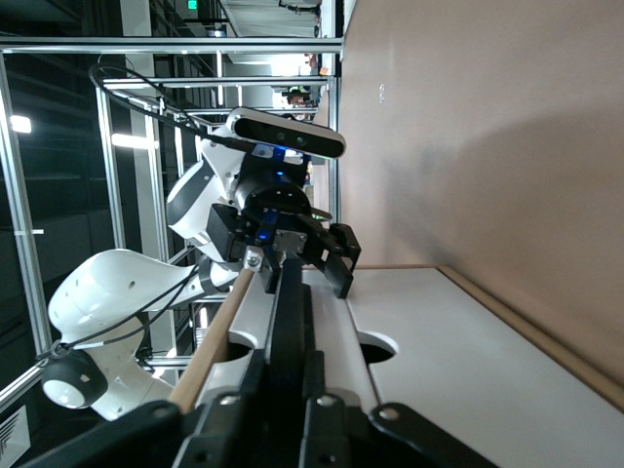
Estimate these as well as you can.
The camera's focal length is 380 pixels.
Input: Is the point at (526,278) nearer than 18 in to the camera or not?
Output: Yes.
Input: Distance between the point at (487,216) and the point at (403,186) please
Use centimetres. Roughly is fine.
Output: 25 cm.
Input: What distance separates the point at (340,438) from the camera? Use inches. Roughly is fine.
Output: 4 in.
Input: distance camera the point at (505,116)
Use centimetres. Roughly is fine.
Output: 26 cm.
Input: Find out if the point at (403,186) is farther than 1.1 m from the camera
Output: No.
